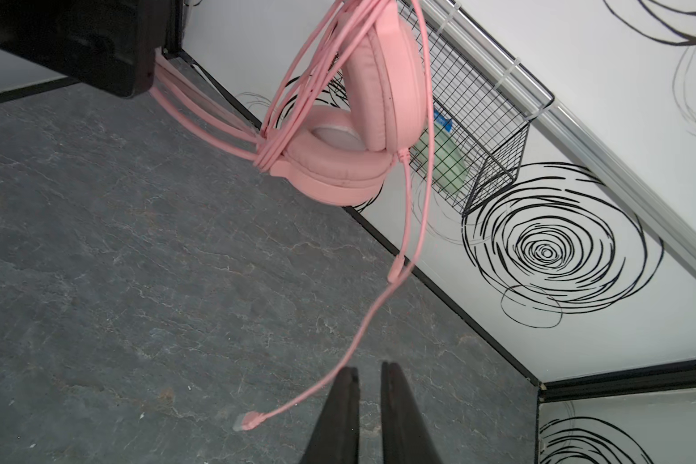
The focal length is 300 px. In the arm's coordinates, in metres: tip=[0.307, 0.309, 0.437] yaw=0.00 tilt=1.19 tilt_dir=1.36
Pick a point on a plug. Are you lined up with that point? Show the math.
Plug: at (246, 420)
Going straight down, the gripper lands at: (215, 444)
Gap right in the picture ≈ 0.032 m
Gap up in the picture ≈ 0.024 m
Picture right, in the arm's axes = (cos(yaw), sin(yaw)) = (cos(0.00), sin(0.00)) = (1.000, 0.000)
Picture up, in the arm's axes = (-sin(yaw), cos(yaw)) = (0.000, 1.000)
Move = gap right × picture right + gap up × picture up = 0.032 × (1.000, 0.000) + 0.024 × (0.000, 1.000) = (0.032, 0.024) m
New position = tip + move = (0.307, 0.309) + (0.032, 0.024) = (0.339, 0.333) m
Distance to move = √(0.032² + 0.024²) = 0.040 m
Lined up (within 0.02 m)? 0.040 ≥ 0.02, so no
